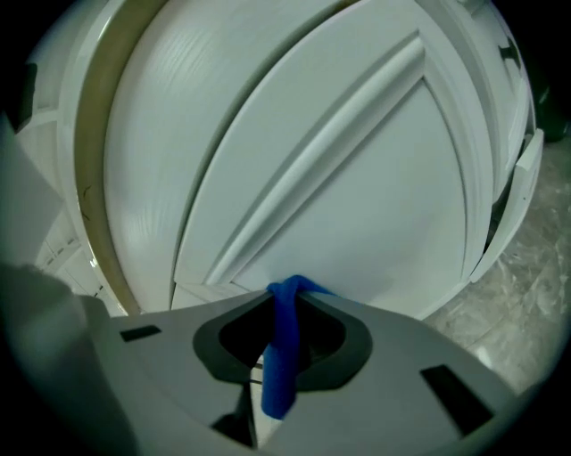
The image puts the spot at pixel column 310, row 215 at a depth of 76 mm.
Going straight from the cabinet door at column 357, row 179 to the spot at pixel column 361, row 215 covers 23 mm.
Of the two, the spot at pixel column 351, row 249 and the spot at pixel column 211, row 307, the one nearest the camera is the spot at pixel column 211, row 307.
